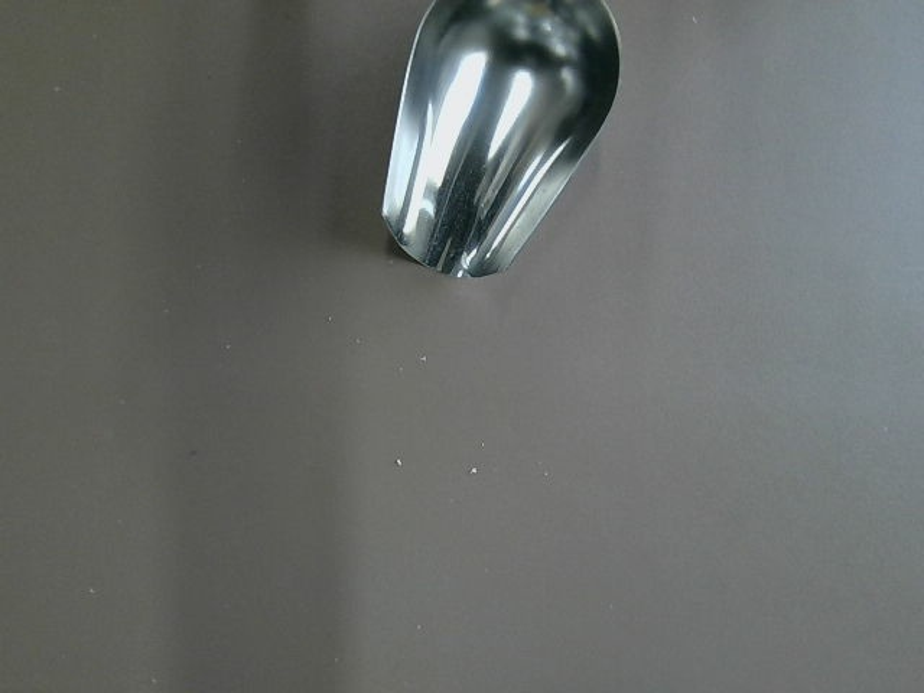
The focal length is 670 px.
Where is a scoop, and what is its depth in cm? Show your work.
Location: (511, 80)
Opposite edges: (398, 112), (585, 149)
Apparent size = √((585 - 398)² + (149 - 112)²) = 191 px
Physical size ≈ 9.1 cm
Distance = focal length · physical size / apparent size = 670 · 9.1 / 191 = 31.9 cm
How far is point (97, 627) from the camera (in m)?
0.35
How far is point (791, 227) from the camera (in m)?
0.35
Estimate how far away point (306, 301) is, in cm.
34.6
